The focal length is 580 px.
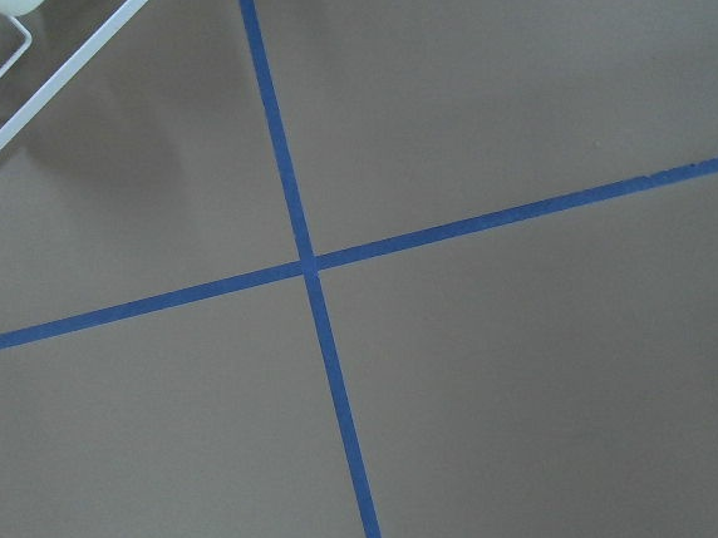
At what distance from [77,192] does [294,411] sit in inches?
8.29

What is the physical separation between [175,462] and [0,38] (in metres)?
0.314

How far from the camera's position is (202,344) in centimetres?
39.3

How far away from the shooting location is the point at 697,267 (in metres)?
0.385

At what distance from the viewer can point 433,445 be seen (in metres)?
0.385

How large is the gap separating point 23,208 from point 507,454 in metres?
0.368

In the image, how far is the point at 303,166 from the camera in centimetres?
39.7

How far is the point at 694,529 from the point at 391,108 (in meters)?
0.344

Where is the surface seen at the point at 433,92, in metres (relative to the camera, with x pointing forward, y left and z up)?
(0.396, -0.050, 0.119)

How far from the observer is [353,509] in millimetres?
385

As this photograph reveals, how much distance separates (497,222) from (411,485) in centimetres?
18.5

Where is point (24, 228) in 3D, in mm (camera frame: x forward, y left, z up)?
(401, 229, 27)

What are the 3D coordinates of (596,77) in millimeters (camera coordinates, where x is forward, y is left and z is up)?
(393, -159, 129)

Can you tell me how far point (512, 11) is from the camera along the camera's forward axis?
0.397m

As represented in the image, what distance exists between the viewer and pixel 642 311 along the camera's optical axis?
1.262 ft

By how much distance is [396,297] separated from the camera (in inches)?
15.38

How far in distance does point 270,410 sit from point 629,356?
0.241 meters

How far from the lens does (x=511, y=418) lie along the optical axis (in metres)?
0.384
